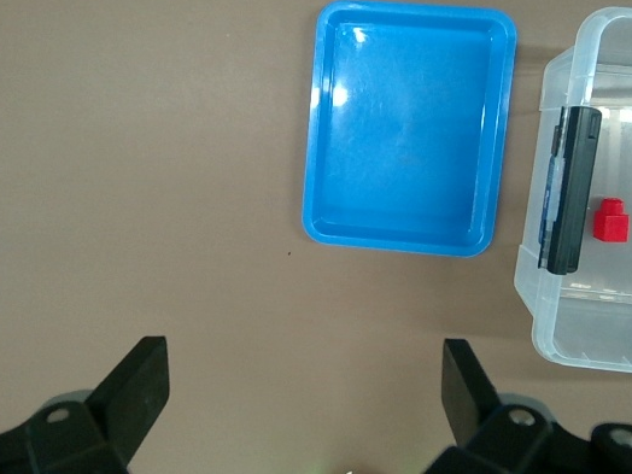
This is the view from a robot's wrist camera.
Input: Would cropping away the right half of the photo leave the part of the blue tray near (x=411, y=79) in it?
Output: no
Input: For the sentence 'the red block near (x=610, y=223) is ___ than the blue tray near (x=411, y=79)', which word would give a wrong statement, smaller or bigger?
Output: bigger
